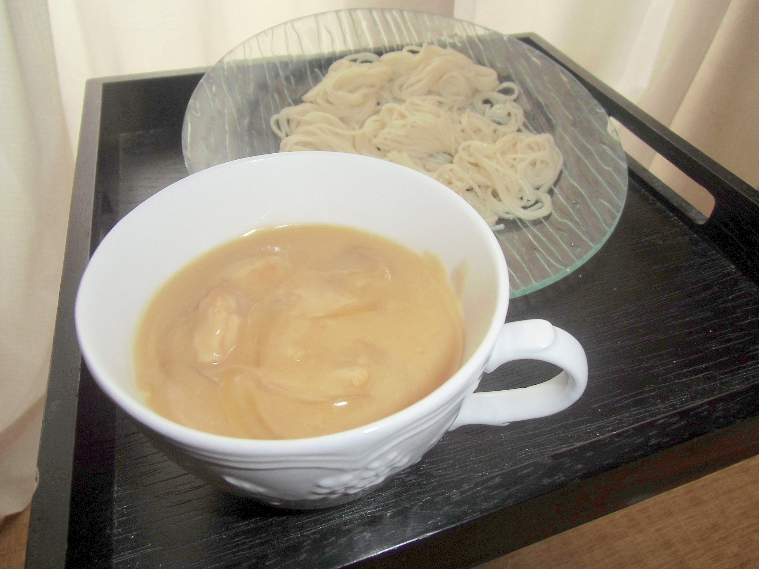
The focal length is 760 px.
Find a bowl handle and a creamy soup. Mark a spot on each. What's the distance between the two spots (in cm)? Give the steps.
Bowl handle: pixel (536, 394), depth ≈ 23.9 cm
Creamy soup: pixel (298, 334), depth ≈ 22.7 cm
Offset across the image ≈ 7.6 cm
Depth offset = 23.9 - 22.7 = 1.2 cm
Total distance = √(offset across the image² + depth offset²) = √(7.6² + 1.2²) = 7.7 cm
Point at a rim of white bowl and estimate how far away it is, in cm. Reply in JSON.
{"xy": [320, 440], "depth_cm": 17.8}
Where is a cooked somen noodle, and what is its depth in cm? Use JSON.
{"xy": [430, 126], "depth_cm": 44.5}
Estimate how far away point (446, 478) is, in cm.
27.1
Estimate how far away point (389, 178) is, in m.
0.260
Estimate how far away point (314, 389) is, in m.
0.211
